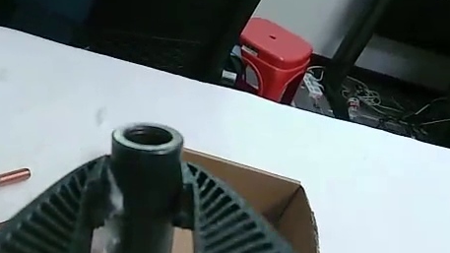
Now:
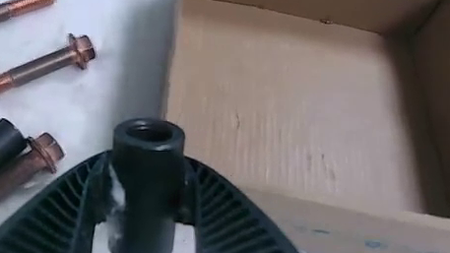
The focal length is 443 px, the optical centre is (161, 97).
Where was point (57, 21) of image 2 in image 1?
[29, 192]
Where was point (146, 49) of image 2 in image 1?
hidden
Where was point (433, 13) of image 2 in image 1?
[289, 207]
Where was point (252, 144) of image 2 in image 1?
out of view
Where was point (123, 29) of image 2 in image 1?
hidden
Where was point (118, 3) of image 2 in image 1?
hidden
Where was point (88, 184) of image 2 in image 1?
on the gripper
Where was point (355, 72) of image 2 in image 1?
hidden
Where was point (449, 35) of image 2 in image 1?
[297, 223]
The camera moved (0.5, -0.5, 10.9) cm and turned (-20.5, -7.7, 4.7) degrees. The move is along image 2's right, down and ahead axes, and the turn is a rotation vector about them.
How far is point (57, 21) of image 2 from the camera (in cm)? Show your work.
Same point in image 1: (29, 192)
Lens distortion: small
Corrected for the turn = (29, 192) rotated by (20.5, 7.7, -4.7) degrees = (95, 39)
Parallax in x = 95 - 57 = 38 px
Pixels from centre = 95 - 161 = -66 px
Depth = (focal length × move right - pixels from centre × move ahead) / parallax = (443 × 0.5 - (-66) × 10.9) / 38 = (221.5 - (-719.4)) / 38 = 940.9 / 38 = 24.8 cm
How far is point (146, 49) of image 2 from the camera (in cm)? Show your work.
Same point in image 1: hidden, so can't triangulate
Depth ≈ 24.6 cm
